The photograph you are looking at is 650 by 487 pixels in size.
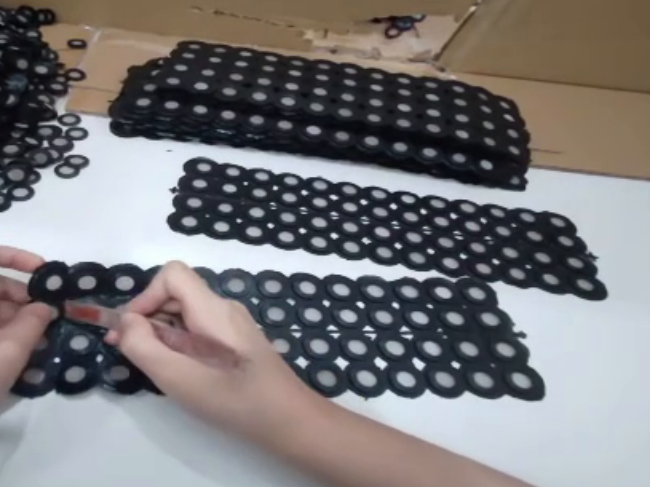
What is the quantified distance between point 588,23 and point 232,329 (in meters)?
0.512

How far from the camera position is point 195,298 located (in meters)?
0.233

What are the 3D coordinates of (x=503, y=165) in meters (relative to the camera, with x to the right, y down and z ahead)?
(0.129, -0.081, 0.445)

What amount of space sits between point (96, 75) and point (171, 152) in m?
0.136

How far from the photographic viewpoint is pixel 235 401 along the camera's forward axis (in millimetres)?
224

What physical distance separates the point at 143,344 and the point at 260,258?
0.124 metres

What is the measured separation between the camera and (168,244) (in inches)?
12.56

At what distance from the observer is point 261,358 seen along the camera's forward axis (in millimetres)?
236

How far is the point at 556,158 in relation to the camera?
20.53 inches

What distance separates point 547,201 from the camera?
1.531 feet

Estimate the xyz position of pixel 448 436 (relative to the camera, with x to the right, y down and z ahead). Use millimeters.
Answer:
(57, 130, 300)

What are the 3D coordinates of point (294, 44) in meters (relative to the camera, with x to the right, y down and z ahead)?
(-0.031, -0.266, 0.509)

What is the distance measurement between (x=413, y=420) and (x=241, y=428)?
0.108 m

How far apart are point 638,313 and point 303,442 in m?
0.279

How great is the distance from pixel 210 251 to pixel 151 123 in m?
0.148

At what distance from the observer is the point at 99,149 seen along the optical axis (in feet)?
1.167

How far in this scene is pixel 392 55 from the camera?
0.564m

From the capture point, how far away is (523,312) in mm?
379
